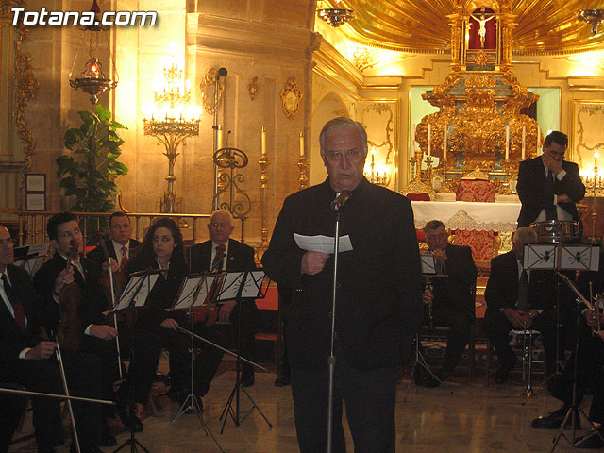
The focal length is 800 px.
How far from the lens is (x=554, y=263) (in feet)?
18.7

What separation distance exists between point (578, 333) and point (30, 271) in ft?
12.8

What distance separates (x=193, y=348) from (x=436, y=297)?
2380 mm

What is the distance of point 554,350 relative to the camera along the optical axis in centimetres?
657

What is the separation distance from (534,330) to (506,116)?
8219mm

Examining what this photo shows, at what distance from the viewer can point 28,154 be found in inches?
385

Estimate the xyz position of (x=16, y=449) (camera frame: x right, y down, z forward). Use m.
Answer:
(-1.74, 1.36, 4.88)

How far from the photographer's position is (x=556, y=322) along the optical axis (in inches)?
241

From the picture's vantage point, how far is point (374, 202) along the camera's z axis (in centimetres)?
310

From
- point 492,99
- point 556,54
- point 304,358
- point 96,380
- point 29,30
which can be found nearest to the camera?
point 304,358

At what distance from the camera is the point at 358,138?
10.0 ft

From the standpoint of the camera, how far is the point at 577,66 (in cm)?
1695

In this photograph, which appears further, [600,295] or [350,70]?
[350,70]

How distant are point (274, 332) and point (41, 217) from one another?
3464 millimetres

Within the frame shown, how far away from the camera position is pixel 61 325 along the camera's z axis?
4.84 metres

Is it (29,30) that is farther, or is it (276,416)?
(29,30)

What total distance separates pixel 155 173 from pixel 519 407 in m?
6.60

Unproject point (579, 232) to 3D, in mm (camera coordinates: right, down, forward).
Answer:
(2208, 49, 6348)

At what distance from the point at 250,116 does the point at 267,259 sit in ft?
29.2

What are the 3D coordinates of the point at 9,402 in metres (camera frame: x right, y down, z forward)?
(-1.58, 0.95, 4.33)

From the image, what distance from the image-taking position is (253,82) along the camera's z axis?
1182 centimetres

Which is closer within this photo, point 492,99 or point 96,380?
point 96,380

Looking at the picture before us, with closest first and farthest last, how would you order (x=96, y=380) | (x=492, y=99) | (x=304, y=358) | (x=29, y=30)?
1. (x=304, y=358)
2. (x=96, y=380)
3. (x=29, y=30)
4. (x=492, y=99)
